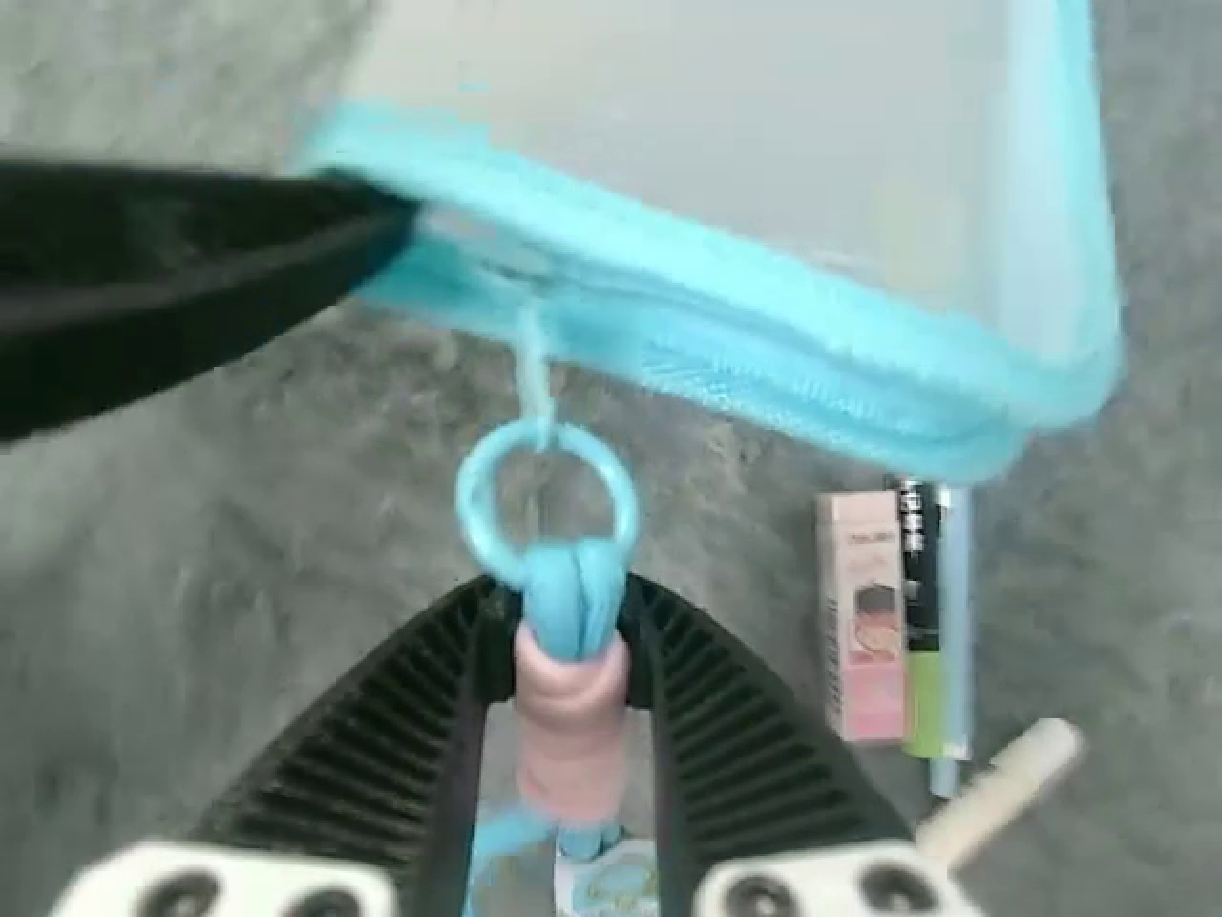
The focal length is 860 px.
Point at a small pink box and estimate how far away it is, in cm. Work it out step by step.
Position in the image: (860, 524)
Endpoints: (858, 494), (865, 742)
Size in pixels = √((865 − 858)² + (742 − 494)²) = 248 px
Physical size ≈ 5.8 cm
Depth = focal length × physical size / size in pixels = 860 × 5.8 / 248 = 20.1 cm
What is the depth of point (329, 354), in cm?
20.9
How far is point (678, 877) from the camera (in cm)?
8.2
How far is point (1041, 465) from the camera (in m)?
0.220
